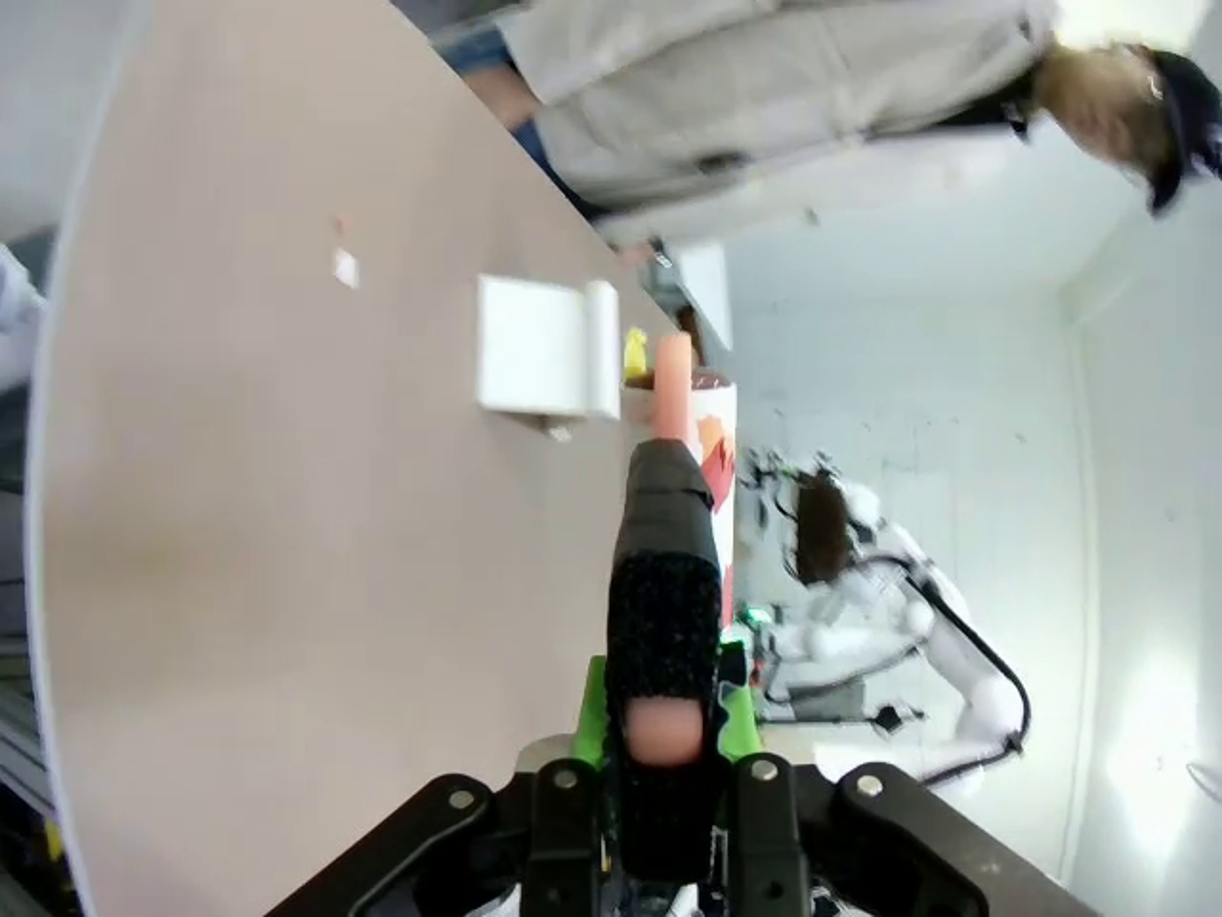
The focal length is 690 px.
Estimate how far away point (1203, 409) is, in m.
2.05
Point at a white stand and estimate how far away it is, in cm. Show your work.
Position in the image: (548, 339)
Edge pixels: (477, 356), (618, 361)
Size in the image = √((618 - 477)² + (361 - 356)²) = 141 px
True size ≈ 11.2 cm
Distance from the camera = focal length · true size / size in the image = 690 · 11.2 / 141 = 54.8 cm
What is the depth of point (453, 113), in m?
0.49
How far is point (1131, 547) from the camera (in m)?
2.71
